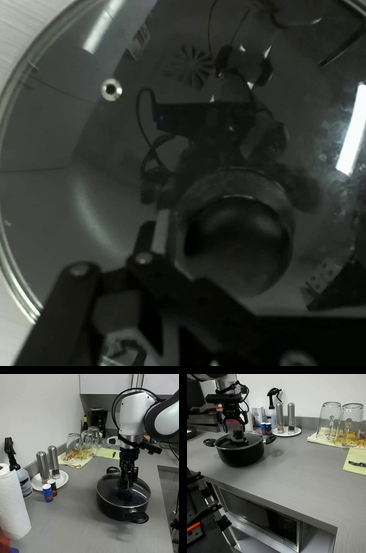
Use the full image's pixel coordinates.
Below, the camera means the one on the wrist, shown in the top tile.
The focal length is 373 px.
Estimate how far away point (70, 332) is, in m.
0.087
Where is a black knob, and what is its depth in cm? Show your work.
Location: (236, 243)
Edge pixels: (190, 220), (285, 266)
Size in the image = √((285 - 190)² + (266 - 220)²) = 106 px
Physical size ≈ 4.2 cm
Distance from the camera = focal length × physical size / size in the image = 373 × 4.2 / 106 = 14.8 cm
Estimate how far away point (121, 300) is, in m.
0.110
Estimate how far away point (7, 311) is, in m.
0.353
